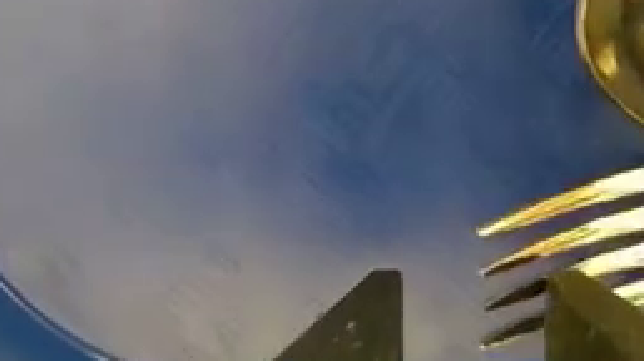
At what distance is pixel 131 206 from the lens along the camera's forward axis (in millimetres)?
122

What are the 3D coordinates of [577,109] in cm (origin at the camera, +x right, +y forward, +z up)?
(3.6, 11.1, 1.0)

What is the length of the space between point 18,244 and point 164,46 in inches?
1.48

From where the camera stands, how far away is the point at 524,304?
11.9cm

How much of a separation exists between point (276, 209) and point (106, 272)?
0.028m

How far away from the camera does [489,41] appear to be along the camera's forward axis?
11.0cm

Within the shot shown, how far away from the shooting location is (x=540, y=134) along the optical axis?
113 millimetres

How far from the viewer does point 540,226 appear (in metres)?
0.116

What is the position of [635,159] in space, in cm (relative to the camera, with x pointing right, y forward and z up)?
(4.5, 11.1, 0.3)

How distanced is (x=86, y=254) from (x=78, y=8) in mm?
36

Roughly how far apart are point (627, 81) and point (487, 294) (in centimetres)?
3.8

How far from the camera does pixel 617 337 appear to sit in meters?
0.081

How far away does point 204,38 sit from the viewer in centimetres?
11.4

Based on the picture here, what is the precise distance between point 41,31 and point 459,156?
0.060 metres

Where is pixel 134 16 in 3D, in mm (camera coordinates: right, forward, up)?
(-25, 114, 22)

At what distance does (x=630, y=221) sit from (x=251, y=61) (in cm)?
5.8

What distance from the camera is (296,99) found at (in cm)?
11.5

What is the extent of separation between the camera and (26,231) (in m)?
0.124
